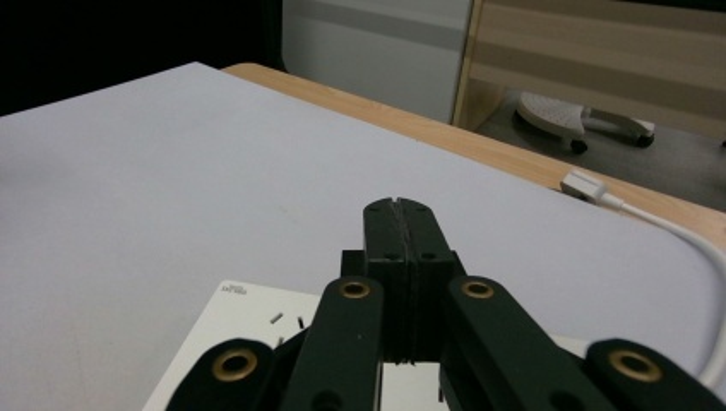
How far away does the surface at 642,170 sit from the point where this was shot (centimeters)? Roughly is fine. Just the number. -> 151
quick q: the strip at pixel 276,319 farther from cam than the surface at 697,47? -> No
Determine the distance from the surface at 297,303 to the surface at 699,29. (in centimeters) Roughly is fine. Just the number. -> 136
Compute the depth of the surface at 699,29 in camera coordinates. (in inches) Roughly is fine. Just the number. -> 40
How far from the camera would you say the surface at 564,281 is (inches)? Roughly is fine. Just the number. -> 10
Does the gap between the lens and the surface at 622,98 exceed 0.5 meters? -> Yes
